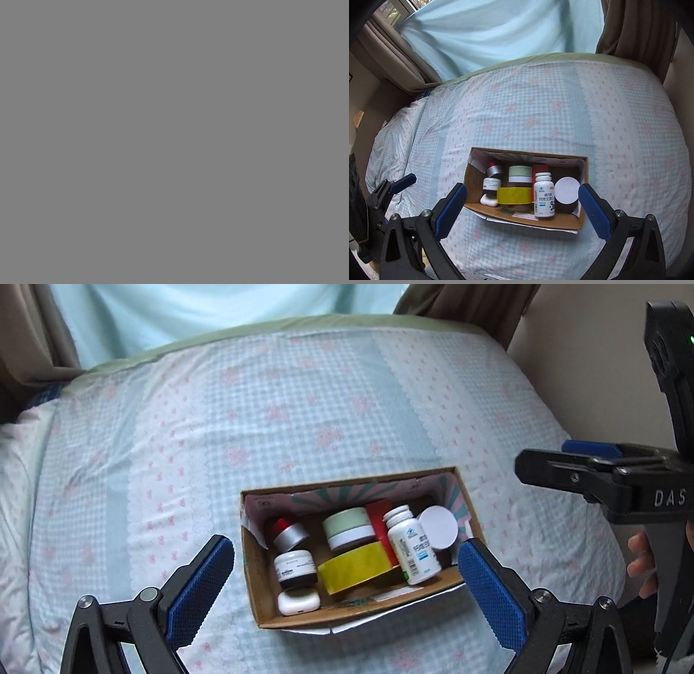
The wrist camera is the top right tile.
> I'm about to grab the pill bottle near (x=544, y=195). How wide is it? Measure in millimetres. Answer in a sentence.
The width of the pill bottle near (x=544, y=195) is 49 millimetres.
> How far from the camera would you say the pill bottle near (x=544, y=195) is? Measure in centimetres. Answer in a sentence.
Seen from the camera, the pill bottle near (x=544, y=195) lies at a depth of 28.4 centimetres.
